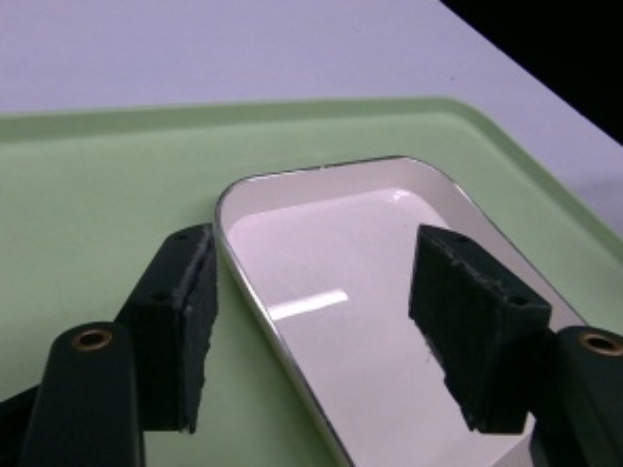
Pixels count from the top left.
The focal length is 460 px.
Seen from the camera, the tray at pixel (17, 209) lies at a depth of 17 centimeters.
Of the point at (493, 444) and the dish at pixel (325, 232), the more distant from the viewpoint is the dish at pixel (325, 232).
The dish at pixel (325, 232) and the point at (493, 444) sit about 11 centimeters from each other.
